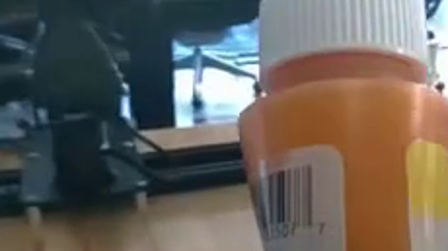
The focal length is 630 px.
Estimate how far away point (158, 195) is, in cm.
68.3
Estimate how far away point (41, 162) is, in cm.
68.7
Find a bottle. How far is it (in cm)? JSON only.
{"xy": [349, 125], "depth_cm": 8.2}
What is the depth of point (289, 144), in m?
0.084
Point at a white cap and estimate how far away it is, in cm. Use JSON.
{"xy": [345, 6], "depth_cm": 8.7}
